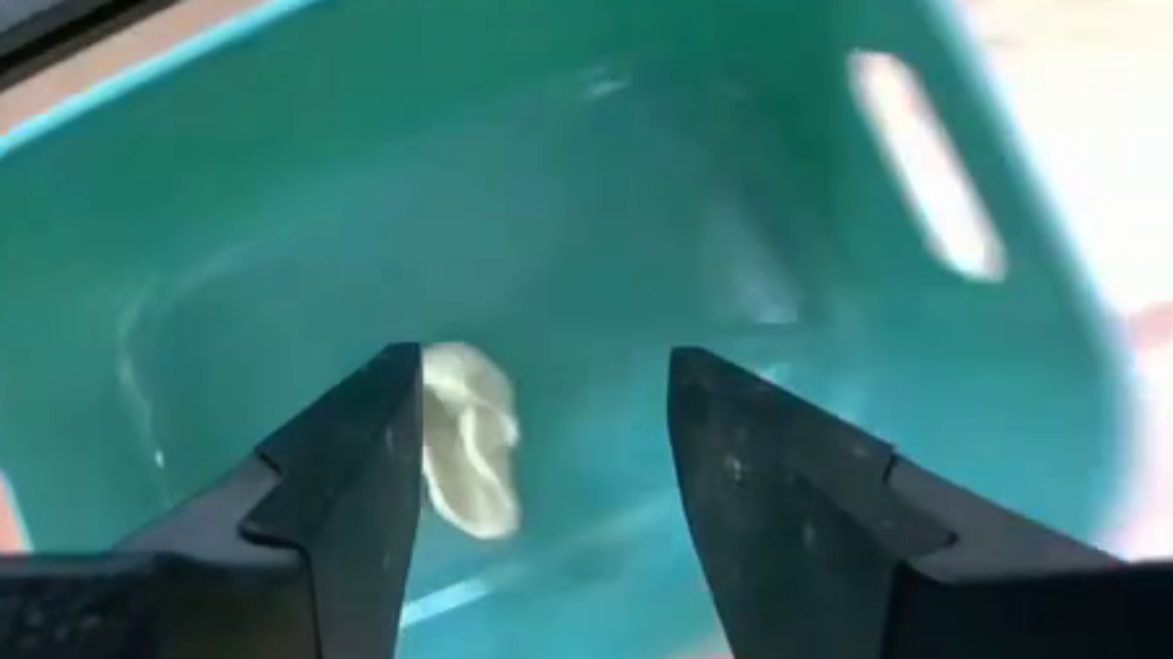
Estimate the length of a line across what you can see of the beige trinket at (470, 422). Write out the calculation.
Physical span ≈ 3.5 cm
Edges: (469, 345), (473, 534)
Span in the image = √((473 − 469)² + (534 − 345)²) = 189 px
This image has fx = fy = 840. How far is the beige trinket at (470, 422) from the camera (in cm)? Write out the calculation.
Distance = focal length × physical span / span in the image = 840 × 3.5 / 189 = 15.6 cm
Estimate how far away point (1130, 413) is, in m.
0.093
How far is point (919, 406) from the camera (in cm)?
13.4
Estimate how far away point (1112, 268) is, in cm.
14.8
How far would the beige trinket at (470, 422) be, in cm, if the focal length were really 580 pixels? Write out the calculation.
Distance = focal length × physical span / span in the image = 580 × 3.5 / 189 = 10.7 cm
